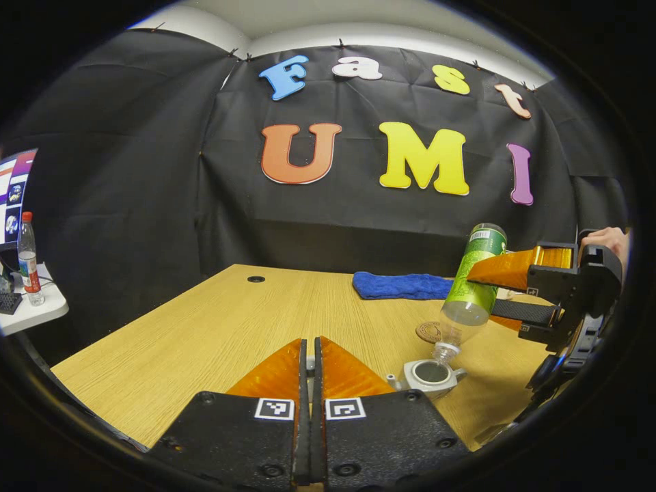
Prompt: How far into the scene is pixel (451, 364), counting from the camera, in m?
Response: Around 0.256 metres.

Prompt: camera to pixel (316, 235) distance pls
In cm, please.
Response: Looks like 76.1 centimetres.

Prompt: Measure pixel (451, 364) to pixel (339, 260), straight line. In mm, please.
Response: Straight line: 558 millimetres.

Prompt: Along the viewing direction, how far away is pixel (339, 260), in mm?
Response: It's about 768 millimetres away.

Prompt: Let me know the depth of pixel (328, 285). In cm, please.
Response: Estimated at 62.8 centimetres.

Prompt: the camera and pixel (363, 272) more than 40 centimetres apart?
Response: Yes

